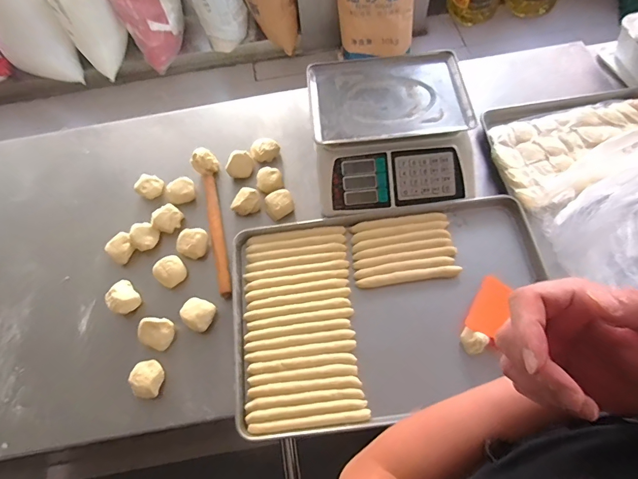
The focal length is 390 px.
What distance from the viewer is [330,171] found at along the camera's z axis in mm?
834

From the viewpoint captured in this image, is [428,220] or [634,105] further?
[634,105]

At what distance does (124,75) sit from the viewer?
7.808ft

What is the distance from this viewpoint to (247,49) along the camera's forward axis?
2.35 m

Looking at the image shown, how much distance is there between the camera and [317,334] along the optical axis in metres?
0.74

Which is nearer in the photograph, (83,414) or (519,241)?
(83,414)

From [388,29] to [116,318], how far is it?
1919 mm

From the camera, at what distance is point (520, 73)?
1125 mm

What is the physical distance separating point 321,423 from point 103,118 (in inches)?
90.29

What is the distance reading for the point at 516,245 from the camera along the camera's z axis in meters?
0.83

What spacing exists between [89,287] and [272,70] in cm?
194.9

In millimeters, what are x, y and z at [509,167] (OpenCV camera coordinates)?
(416, -157, 861)

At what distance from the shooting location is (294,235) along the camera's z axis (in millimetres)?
844

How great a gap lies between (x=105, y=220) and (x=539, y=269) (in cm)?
93.3

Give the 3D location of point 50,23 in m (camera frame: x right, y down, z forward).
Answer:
(-1.334, -1.072, 1.963)

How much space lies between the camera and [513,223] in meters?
0.83

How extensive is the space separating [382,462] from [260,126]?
2.778 ft

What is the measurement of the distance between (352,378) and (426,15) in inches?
95.26

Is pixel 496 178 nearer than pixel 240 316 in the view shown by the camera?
No

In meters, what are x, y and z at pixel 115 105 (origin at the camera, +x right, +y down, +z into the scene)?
(-1.217, -0.801, 2.362)

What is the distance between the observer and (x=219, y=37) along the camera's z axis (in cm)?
224.1

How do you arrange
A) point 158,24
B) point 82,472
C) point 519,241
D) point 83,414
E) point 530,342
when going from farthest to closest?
point 158,24 > point 82,472 > point 519,241 > point 83,414 > point 530,342

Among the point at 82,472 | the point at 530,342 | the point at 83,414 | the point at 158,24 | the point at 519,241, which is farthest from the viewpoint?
the point at 158,24
